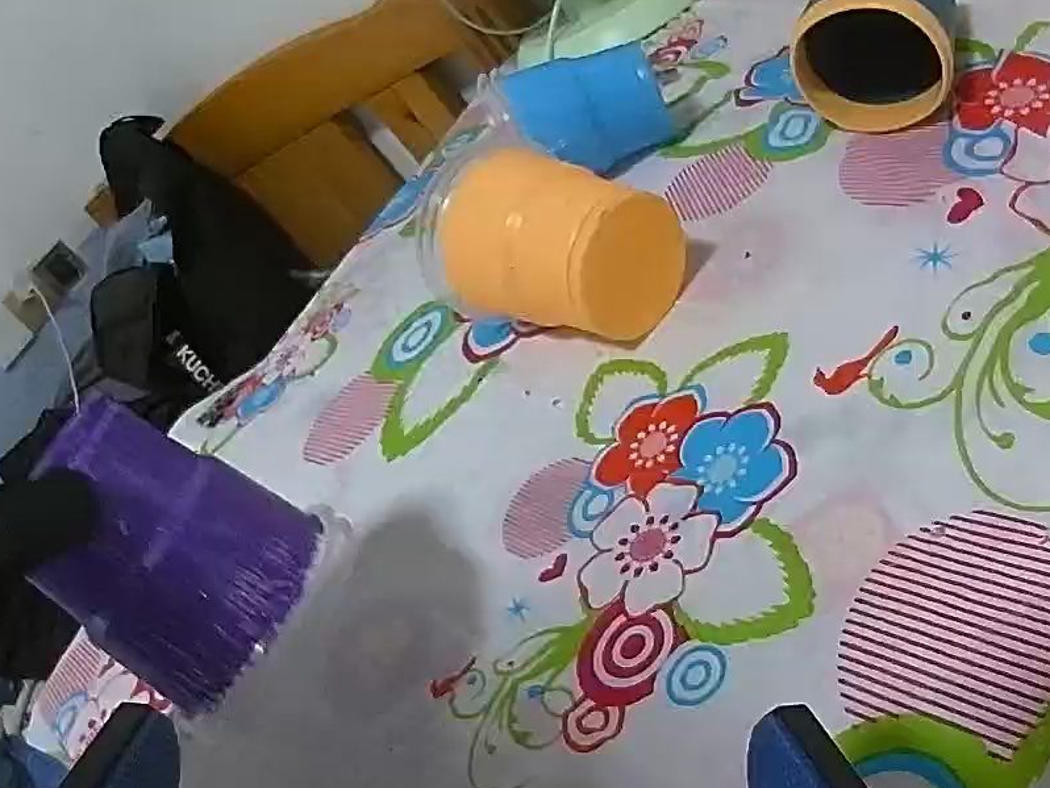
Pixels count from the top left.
[request] The orange cup at column 536, row 240 length?
[A] 6.3 centimeters
[B] 13.7 centimeters
[C] 20.2 centimeters
[D] 9.3 centimeters
[reply] [D] 9.3 centimeters
